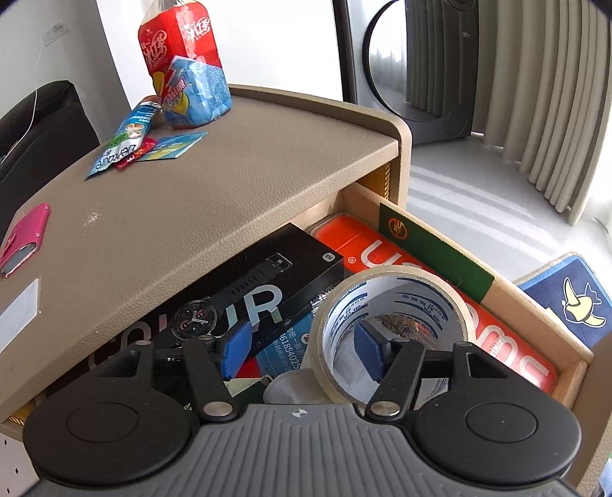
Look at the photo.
At what distance from the camera does the orange box @ column 382, row 249 appear? Use cm. A rough figure will do. Use a full sentence.
The distance from the camera to the orange box @ column 382, row 249 is 25 centimeters.
What distance is there between the open wooden drawer @ column 536, row 317 and the orange box @ column 382, row 249? Use cm. A rough figure will do. Use a full sentence.
Going straight from the open wooden drawer @ column 536, row 317 to the orange box @ column 382, row 249 covers 15 centimeters.
How far off is the blue packet @ column 199, row 91 from whoever took this picture? Use cm. A rough figure will do. Use a full sentence.
In camera coordinates, the blue packet @ column 199, row 91 has a depth of 28 centimeters.
i need the depth for the open wooden drawer @ column 536, row 317
Use cm. A rough figure will do. Use a full sentence.
From where the picture was taken, the open wooden drawer @ column 536, row 317 is about 15 centimeters away.
Which is more close to camera, the green card @ column 432, row 249 or point column 528, row 316? Use a full sentence.
The nearer to the camera, of the green card @ column 432, row 249 and point column 528, row 316, is point column 528, row 316.
